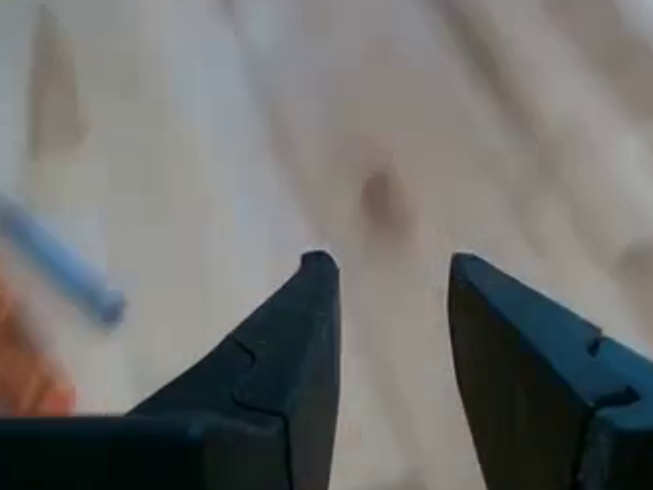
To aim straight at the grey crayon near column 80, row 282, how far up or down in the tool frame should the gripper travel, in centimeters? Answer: Down 8.4 centimeters.
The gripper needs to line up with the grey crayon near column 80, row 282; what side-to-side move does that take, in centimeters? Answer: Left 12.1 centimeters.
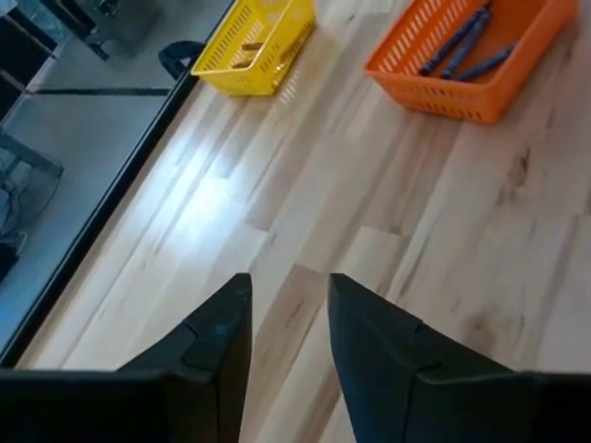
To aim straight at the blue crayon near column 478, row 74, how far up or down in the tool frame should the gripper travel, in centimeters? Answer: Up 6.1 centimeters.
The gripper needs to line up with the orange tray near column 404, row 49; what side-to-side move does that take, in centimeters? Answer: Right 11.6 centimeters.
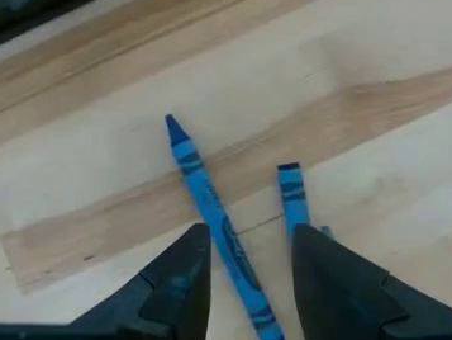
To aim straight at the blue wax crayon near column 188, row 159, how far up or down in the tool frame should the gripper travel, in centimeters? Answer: Up 0.9 centimeters.
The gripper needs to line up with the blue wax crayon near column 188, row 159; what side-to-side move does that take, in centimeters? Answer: Left 2.1 centimeters.
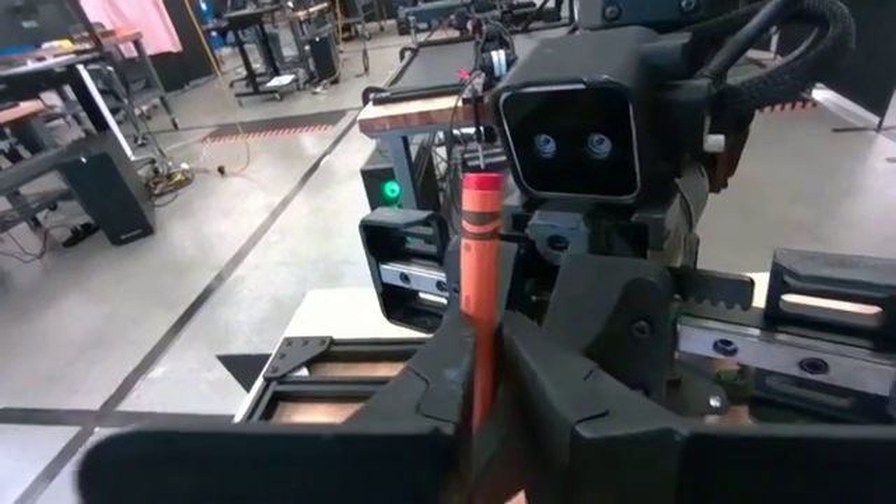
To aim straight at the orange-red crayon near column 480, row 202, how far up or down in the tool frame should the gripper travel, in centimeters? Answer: Up 3.3 centimeters.
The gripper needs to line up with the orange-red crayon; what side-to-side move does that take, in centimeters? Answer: Left 0.4 centimeters.
